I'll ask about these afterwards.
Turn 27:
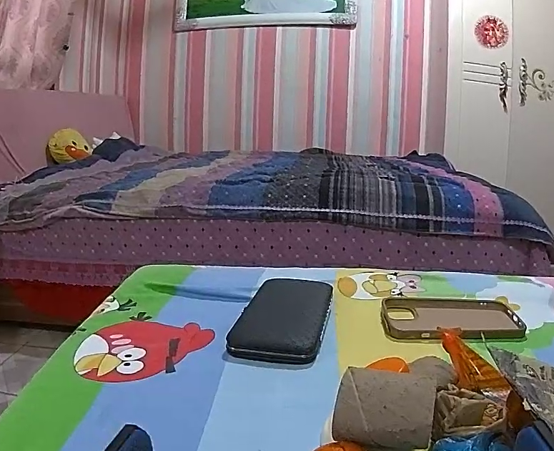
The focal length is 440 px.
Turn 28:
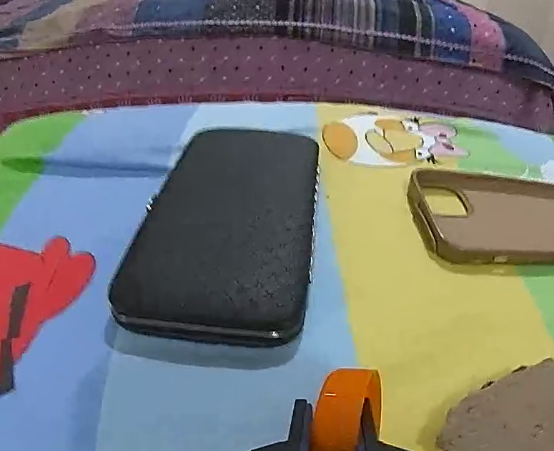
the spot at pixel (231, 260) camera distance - 0.18 meters
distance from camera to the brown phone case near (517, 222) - 0.23 meters
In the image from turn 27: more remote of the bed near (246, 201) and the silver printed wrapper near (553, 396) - the bed
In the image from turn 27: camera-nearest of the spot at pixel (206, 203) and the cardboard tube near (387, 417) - the cardboard tube near (387, 417)
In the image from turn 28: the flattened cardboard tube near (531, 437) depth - 0.10 meters
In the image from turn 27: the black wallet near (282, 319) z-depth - 0.41 meters
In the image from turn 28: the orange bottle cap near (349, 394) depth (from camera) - 0.10 meters
